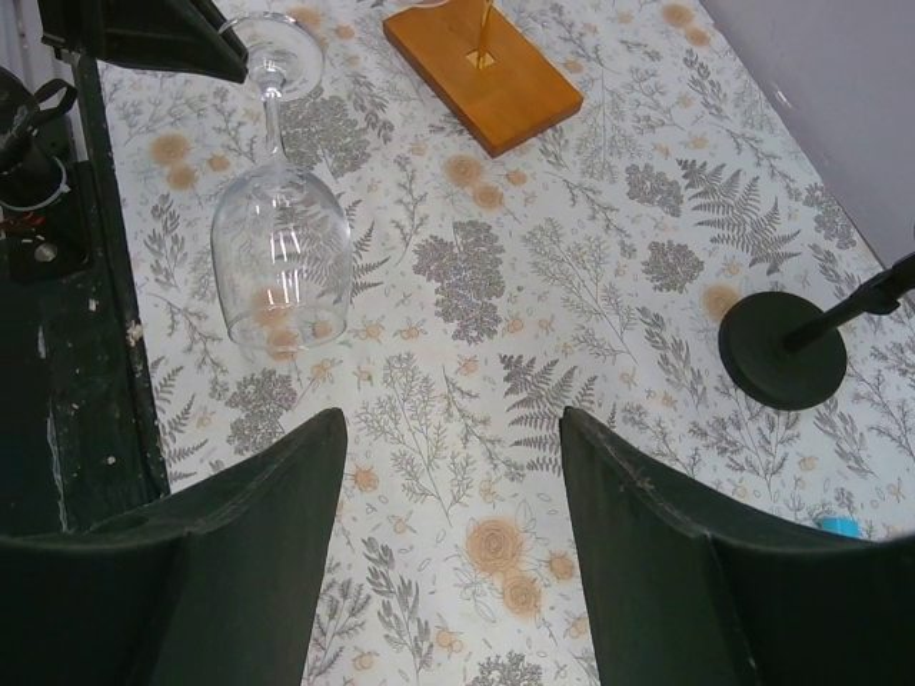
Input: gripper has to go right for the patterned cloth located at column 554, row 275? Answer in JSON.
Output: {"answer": true}
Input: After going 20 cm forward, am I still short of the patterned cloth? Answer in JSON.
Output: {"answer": true}
